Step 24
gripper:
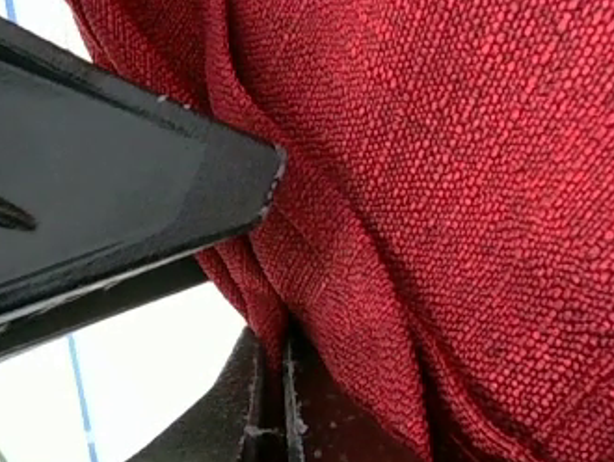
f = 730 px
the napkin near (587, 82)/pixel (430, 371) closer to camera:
the napkin near (587, 82)
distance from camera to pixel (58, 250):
95 mm
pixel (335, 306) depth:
121 mm
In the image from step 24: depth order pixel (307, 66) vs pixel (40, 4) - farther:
pixel (40, 4)
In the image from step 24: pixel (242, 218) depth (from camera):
104 mm
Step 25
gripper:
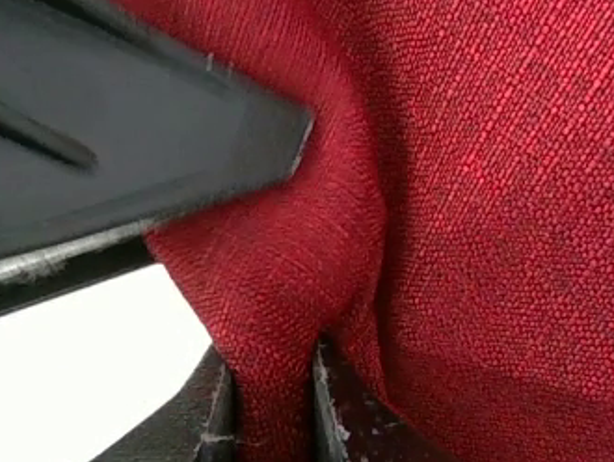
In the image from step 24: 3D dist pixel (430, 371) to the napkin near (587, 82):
48 mm
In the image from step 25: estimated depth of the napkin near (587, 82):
106 mm
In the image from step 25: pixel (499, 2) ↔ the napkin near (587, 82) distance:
18 mm
